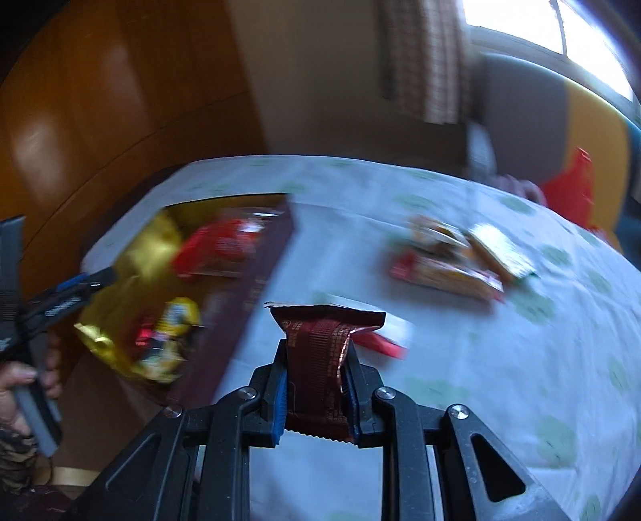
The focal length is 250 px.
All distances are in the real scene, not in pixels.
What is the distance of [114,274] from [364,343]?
0.275 metres

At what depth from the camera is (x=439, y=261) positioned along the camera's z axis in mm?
234

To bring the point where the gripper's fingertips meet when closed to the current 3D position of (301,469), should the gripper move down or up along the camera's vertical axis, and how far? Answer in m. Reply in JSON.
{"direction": "down", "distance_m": 0.110}

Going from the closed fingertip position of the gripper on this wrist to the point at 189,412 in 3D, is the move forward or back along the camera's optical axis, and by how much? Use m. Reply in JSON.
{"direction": "back", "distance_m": 0.059}

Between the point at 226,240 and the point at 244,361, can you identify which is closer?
the point at 244,361

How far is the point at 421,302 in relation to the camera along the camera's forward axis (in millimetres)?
233

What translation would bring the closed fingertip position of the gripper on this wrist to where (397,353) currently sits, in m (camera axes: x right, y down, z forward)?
(0.069, 0.026, 0.065)

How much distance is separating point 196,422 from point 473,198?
0.437m

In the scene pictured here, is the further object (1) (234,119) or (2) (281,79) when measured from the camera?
(1) (234,119)

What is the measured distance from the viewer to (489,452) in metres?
0.045

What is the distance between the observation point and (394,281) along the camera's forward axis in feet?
0.838

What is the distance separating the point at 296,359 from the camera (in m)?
0.094

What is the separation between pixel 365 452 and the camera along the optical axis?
0.492ft

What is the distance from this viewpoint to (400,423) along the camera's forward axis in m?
0.062

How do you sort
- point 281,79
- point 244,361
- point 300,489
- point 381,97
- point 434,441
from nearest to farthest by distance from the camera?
point 434,441
point 300,489
point 244,361
point 381,97
point 281,79

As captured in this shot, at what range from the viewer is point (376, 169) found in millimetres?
417

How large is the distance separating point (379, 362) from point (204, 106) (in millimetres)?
1649

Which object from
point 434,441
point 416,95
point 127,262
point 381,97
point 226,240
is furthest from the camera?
point 381,97

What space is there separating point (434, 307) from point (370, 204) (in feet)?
0.629

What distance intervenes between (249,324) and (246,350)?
0.094ft

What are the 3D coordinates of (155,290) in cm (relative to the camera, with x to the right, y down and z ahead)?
(-23.7, 1.6, 31.0)

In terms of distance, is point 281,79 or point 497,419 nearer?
point 497,419

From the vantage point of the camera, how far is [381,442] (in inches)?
2.55

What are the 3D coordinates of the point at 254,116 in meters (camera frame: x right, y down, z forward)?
(-0.442, -1.204, 1.487)

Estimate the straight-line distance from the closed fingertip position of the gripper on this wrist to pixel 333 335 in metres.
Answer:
0.041

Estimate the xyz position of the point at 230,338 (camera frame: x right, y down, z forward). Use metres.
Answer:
(-0.078, 0.054, 0.211)

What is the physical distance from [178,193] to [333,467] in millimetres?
668
